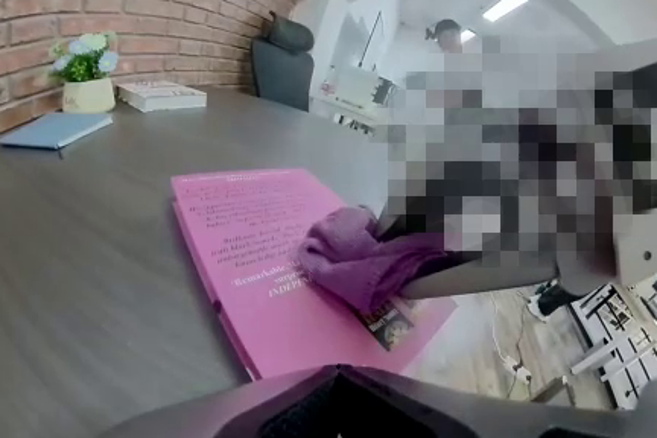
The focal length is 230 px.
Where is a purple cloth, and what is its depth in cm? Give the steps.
Pixel: (339, 253)
Edge pixels: (339, 210), (401, 287)
Size in the image = √((401 − 339)² + (287 − 210)²) = 99 px
Actual size ≈ 6.3 cm
Distance from the camera = focal length × actual size / size in the image = 230 × 6.3 / 99 = 14.6 cm
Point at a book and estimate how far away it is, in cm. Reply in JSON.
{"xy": [245, 224], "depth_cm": 17.2}
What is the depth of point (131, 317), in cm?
11.9
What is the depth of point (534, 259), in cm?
9.4
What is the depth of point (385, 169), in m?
0.504
